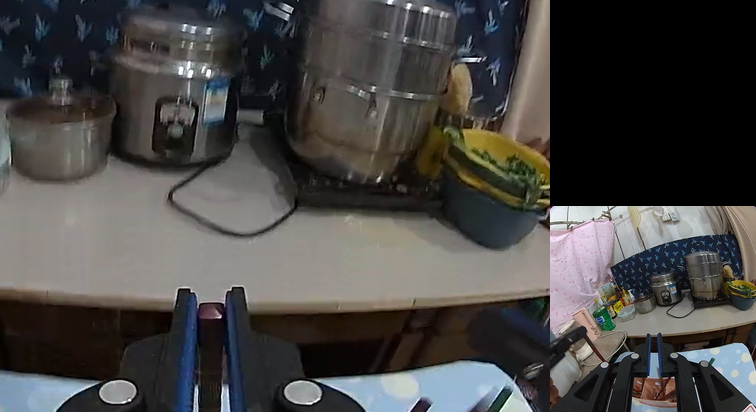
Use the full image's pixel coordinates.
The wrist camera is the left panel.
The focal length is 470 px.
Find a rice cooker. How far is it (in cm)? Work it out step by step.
Position in the image: (176, 95)
Opposite edges: (168, 166), (179, 13)
Span in the image = √((179 - 168)² + (166 - 13)²) = 153 px
Physical span ≈ 25.9 cm
Distance = focal length · physical span / span in the image = 470 · 25.9 / 153 = 79.6 cm
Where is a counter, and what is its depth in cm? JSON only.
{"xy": [131, 239], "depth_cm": 64.3}
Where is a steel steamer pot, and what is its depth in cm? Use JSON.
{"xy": [377, 81], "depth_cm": 67.4}
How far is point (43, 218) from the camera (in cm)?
65.9
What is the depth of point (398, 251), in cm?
68.6
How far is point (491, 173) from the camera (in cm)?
66.0
